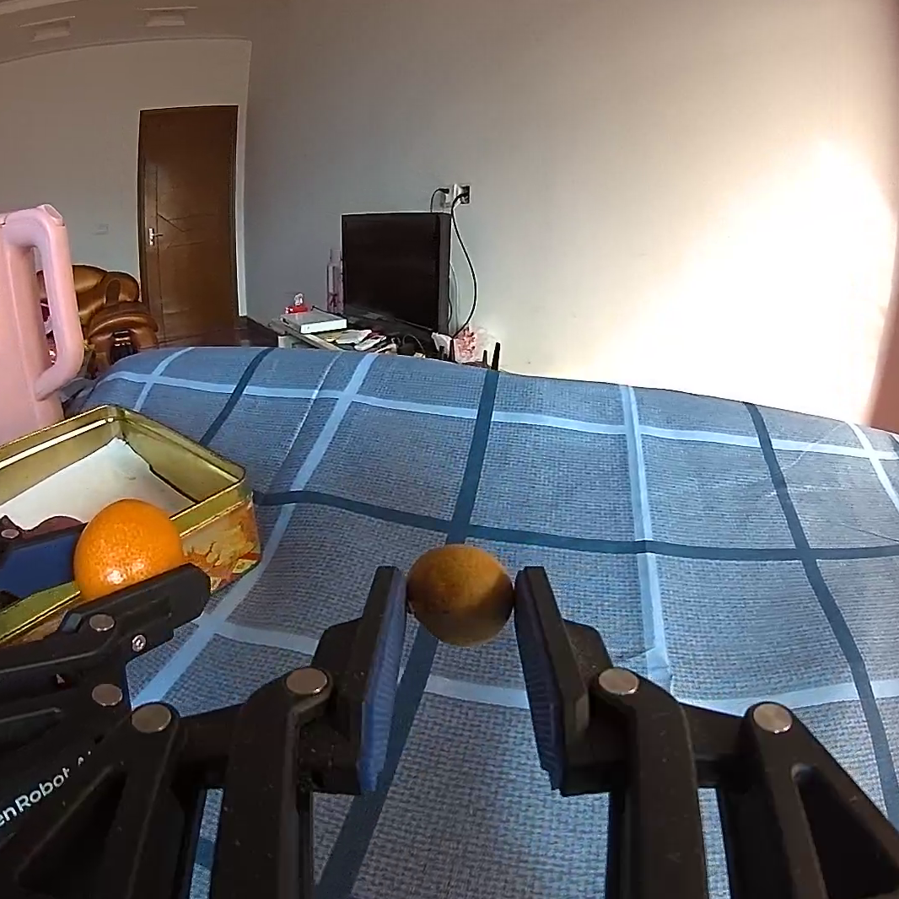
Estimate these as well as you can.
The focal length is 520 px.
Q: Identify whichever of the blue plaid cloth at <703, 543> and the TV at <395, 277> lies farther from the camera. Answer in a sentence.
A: Of the blue plaid cloth at <703, 543> and the TV at <395, 277>, the one with the larger depth is the TV.
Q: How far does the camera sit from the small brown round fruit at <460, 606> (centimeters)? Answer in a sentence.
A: From where the picture was taken, the small brown round fruit at <460, 606> is about 11.6 centimeters away.
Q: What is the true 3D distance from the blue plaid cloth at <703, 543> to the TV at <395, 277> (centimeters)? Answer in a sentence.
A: The vector from the blue plaid cloth at <703, 543> to the TV at <395, 277> has a length of 185.0 centimeters.
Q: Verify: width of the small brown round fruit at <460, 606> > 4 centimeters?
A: No.
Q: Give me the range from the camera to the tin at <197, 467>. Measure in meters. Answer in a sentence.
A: Looking through the camera, the tin at <197, 467> is about 0.297 meters away.
